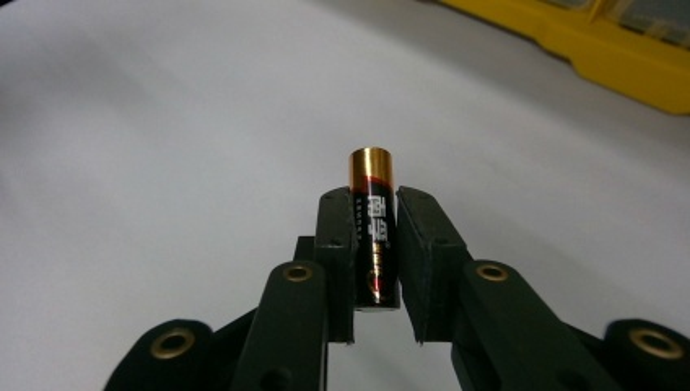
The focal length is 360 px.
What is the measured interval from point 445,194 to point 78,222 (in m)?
0.200

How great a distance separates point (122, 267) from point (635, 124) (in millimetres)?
272

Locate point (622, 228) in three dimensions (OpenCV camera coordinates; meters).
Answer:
(0.123, 0.015, 0.155)

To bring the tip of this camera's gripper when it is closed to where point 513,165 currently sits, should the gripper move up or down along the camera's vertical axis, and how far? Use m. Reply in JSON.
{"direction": "up", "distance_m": 0.022}

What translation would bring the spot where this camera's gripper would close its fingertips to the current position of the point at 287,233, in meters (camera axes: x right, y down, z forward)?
(-0.037, 0.013, 0.063)

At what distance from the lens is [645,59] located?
0.564 ft

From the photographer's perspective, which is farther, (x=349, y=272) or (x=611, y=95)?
(x=611, y=95)

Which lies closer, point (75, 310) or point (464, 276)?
point (464, 276)

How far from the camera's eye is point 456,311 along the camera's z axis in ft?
0.244

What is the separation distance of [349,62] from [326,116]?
0.048 m

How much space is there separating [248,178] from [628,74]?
8.16 inches

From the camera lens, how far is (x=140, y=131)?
0.227 m

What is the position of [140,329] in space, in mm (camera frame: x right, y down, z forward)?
(-93, 62, 161)

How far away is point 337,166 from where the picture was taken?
0.192m

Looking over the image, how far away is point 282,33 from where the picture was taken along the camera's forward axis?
0.852 feet

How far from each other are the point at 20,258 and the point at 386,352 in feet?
0.654

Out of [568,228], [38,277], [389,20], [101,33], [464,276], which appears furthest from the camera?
[101,33]

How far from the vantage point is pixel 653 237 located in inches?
5.95

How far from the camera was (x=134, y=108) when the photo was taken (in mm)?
240

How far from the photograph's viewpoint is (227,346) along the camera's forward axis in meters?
0.060

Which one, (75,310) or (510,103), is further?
(510,103)

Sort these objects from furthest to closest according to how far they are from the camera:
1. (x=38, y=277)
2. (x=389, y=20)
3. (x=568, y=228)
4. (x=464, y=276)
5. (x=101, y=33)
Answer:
(x=101, y=33) > (x=389, y=20) > (x=38, y=277) > (x=568, y=228) > (x=464, y=276)

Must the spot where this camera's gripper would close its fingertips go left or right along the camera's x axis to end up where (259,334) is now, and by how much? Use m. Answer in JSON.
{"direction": "left", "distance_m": 0.022}

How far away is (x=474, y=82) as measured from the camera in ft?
0.689

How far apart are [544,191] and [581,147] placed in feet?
0.114

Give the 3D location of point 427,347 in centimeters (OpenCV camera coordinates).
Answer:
(3.3, 6.1, 14.2)

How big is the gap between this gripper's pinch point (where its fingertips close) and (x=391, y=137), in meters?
0.095
